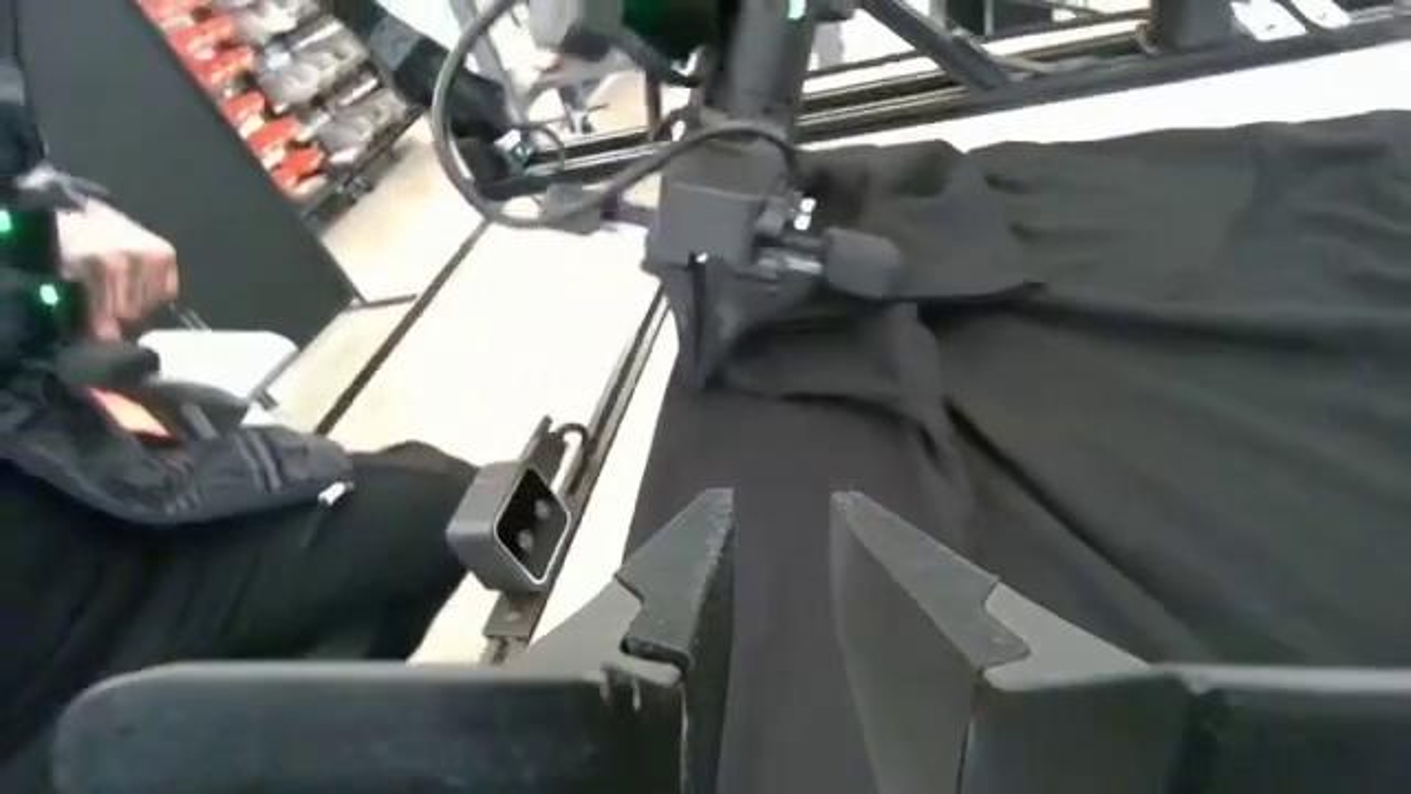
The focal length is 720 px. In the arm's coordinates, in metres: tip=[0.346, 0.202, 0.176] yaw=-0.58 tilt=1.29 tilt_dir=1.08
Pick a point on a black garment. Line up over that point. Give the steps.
Black garment: pixel (1125, 409)
Where the gripper would land: below the picture
Error right in the picture ≈ 0.135 m
Error up in the picture ≈ 0.175 m
Picture right, in the arm's axes = (cos(yaw), sin(yaw)) = (cos(-0.58), sin(-0.58)) = (0.836, -0.548)
Picture up, in the arm's axes = (-sin(yaw), cos(yaw)) = (0.548, 0.836)
Move = error right × picture right + error up × picture up = 0.135 × (0.836, -0.548) + 0.175 × (0.548, 0.836) = (0.209, 0.072) m
New position = tip + move = (0.346, 0.202) + (0.209, 0.072) = (0.555, 0.274) m
Length of the move = √(0.209² + 0.072²) = 0.221 m
Lined up to begin with (within 0.02 m)? 0.221 ≥ 0.02, so no
